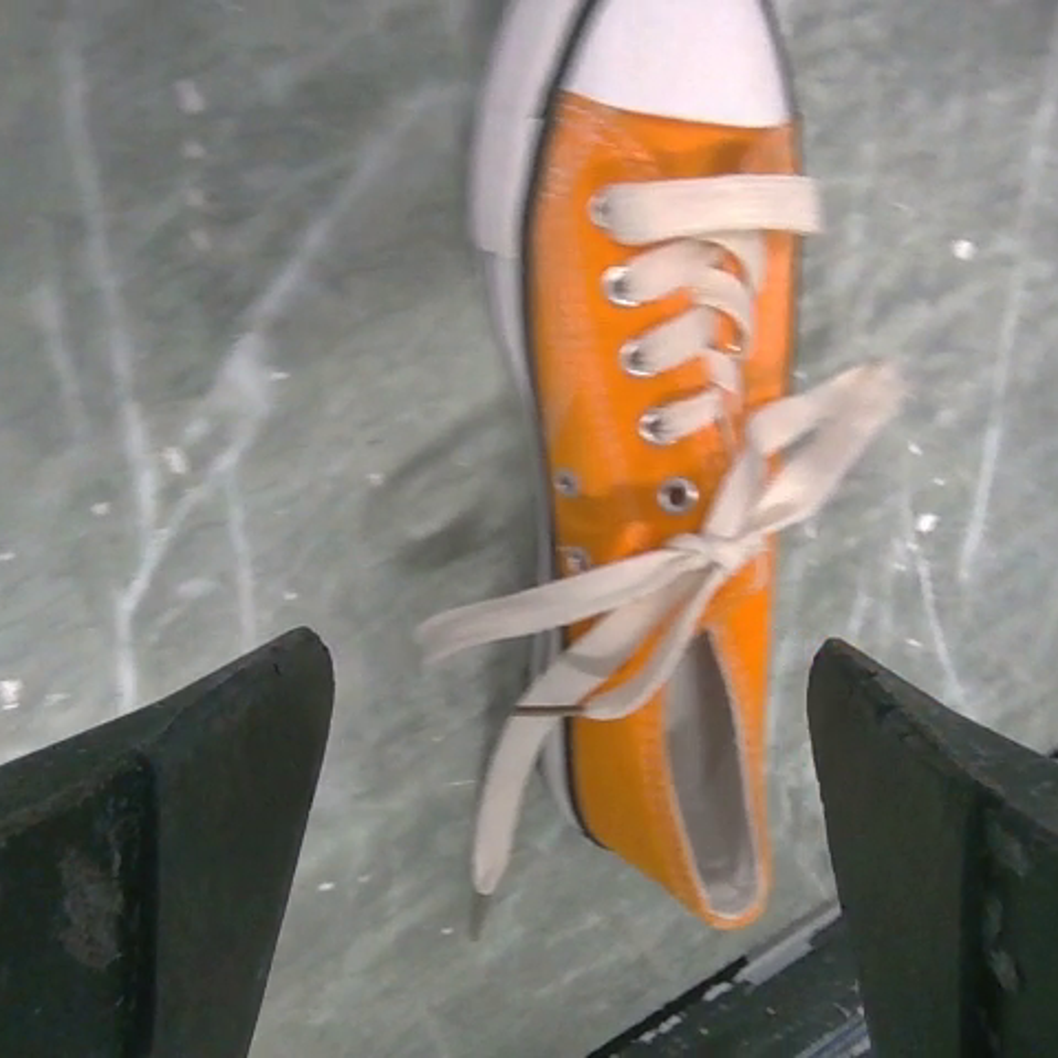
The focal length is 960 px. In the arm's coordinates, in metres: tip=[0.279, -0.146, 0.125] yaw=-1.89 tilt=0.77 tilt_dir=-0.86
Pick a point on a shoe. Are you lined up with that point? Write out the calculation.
Shoe: at (644, 192)
Going straight down, the gripper lands at: (382, 498)
Offset right in the image ~ 0.047 m
Offset up in the image ~ 0.075 m
Image right, in the arm's axes = (cos(yaw), sin(yaw)) = (cos(-1.89), sin(-1.89)) = (-0.314, -0.949)
Image up, in the arm's axes = (-sin(yaw), cos(yaw)) = (0.949, -0.314)
Move = offset right * image right + offset up * image up = 0.047 * (-0.314, -0.949) + 0.075 * (0.949, -0.314) = (0.056, -0.068) m
Goal = tip + move = (0.279, -0.146) + (0.056, -0.068) = (0.335, -0.214) m
Length of the move = sqrt(0.056**2 + (-0.068)**2) = 0.088 m
Lined up (within 0.02 m)? 0.088 >= 0.02, so no
